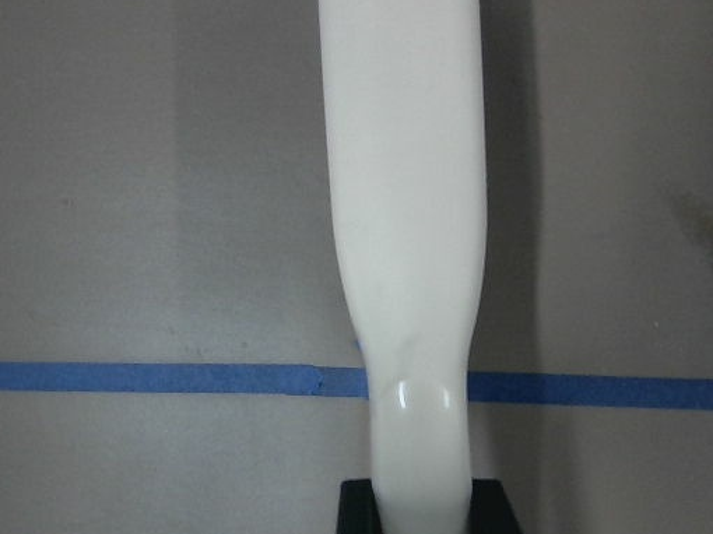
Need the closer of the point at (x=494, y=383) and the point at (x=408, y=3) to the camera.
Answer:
point at (x=408, y=3)
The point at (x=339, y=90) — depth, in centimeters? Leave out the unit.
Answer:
14.4
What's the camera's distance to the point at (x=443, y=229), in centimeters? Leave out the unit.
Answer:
14.0
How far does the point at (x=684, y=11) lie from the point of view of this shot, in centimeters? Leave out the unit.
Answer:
19.5
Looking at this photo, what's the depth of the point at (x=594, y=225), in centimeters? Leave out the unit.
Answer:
19.9
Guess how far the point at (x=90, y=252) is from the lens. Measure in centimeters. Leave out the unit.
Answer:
21.6
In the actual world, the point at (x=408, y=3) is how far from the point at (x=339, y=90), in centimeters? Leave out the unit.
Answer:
2.3
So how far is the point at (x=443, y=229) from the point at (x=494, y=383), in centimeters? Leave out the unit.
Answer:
8.1
